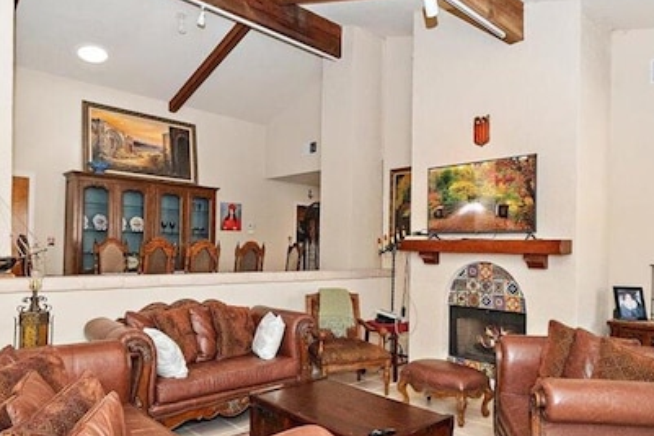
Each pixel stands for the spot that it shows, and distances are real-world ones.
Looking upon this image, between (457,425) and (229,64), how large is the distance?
524 centimetres

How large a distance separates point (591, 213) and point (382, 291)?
2.56m

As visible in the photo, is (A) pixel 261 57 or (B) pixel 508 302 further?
(A) pixel 261 57

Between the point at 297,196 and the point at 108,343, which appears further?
the point at 297,196

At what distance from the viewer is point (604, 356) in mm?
2338

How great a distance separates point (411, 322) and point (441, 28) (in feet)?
9.91

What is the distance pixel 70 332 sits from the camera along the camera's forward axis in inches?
151

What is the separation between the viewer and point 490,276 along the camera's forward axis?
451 cm

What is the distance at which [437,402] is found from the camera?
4046mm

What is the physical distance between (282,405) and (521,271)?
2.61 m

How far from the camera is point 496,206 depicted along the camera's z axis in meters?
4.40

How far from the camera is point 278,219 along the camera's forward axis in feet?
27.6

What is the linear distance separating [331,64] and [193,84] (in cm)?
187

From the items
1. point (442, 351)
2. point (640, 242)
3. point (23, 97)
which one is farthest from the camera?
point (23, 97)

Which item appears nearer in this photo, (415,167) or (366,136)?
(415,167)

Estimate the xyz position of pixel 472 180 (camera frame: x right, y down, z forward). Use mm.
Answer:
(1393, -350, 4604)

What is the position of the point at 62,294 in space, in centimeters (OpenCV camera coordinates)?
(-192, 58, 381)

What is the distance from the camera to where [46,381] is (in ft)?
7.05

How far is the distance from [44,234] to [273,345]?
13.1ft

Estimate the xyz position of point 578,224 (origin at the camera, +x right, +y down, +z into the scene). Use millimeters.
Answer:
(2086, 54, 3888)

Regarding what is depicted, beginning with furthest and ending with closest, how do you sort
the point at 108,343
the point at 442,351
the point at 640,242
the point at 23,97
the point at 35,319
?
the point at 23,97, the point at 442,351, the point at 640,242, the point at 35,319, the point at 108,343

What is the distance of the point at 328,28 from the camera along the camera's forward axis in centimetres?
620

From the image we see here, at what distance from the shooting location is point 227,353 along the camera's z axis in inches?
151
